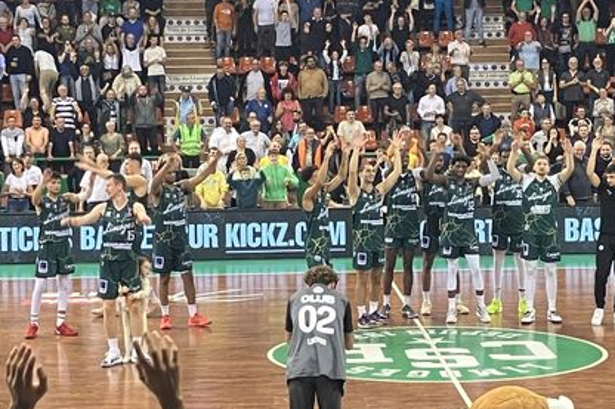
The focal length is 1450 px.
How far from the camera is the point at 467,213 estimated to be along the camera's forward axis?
19220 mm

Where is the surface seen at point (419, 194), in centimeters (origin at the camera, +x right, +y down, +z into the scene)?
(151, -14, 1961)

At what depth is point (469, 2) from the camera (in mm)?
33592

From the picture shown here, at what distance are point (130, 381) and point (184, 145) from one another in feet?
41.5

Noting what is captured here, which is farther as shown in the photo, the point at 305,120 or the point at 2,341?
the point at 305,120

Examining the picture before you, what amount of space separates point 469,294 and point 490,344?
407 centimetres

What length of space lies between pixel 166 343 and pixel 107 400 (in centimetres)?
1097

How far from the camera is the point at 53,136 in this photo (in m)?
27.7

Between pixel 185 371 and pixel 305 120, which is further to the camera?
pixel 305 120

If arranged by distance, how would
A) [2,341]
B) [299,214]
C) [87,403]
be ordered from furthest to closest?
1. [299,214]
2. [2,341]
3. [87,403]

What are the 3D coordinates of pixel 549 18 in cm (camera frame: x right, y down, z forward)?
(548, -423, 3271)

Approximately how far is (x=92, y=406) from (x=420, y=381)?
352 centimetres

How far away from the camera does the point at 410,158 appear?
890 inches

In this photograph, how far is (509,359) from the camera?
16.6m

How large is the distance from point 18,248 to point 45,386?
21466 mm

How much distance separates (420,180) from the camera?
1984 centimetres

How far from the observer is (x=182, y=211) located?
1887 cm

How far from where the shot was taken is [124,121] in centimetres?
2963

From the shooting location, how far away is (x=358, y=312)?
19.6 m

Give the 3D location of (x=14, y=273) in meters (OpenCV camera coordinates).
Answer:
(-4.93, 1.17, 24.52)

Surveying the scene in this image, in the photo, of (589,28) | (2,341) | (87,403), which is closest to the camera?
(87,403)

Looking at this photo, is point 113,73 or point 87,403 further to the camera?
point 113,73

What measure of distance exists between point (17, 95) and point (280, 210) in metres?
7.32
